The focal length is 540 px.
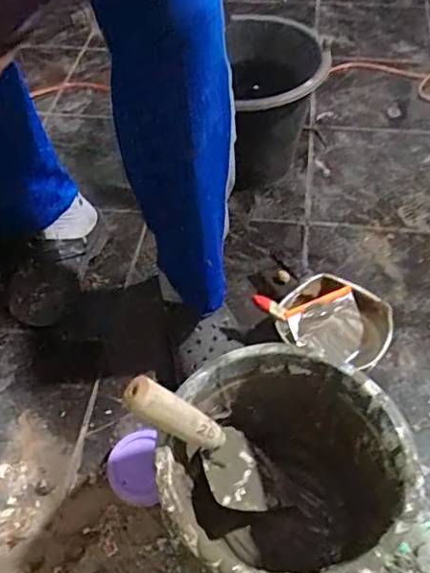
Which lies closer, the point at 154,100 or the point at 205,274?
the point at 154,100

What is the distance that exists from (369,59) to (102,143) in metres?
0.713

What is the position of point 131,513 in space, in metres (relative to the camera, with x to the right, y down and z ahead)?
(-0.110, 0.296, 0.685)

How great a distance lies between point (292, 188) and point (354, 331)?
384 millimetres

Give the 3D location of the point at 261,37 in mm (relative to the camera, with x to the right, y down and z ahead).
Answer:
(87, -464, 1035)

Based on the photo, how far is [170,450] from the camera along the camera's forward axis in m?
0.532

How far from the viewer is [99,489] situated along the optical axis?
2.322 feet

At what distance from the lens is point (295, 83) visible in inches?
37.63

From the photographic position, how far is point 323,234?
1.018 m

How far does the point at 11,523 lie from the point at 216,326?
0.387m

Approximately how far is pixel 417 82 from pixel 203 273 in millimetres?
957

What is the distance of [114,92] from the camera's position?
608 mm

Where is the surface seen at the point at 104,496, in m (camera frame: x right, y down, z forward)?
(-0.148, 0.281, 0.701)

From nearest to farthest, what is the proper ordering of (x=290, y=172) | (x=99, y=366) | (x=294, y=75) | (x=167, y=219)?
(x=167, y=219)
(x=99, y=366)
(x=294, y=75)
(x=290, y=172)

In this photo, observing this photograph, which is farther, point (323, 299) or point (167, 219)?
point (323, 299)

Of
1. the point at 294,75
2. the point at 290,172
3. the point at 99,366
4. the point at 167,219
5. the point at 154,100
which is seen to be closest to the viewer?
the point at 154,100

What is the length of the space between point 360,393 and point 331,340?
23.6 centimetres

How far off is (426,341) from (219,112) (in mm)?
512

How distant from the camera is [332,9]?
1574 millimetres

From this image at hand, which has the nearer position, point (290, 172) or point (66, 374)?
point (66, 374)

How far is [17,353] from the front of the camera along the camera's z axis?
0.855 m

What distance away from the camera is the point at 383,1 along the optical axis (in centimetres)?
158.3

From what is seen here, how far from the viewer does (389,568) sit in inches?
25.00
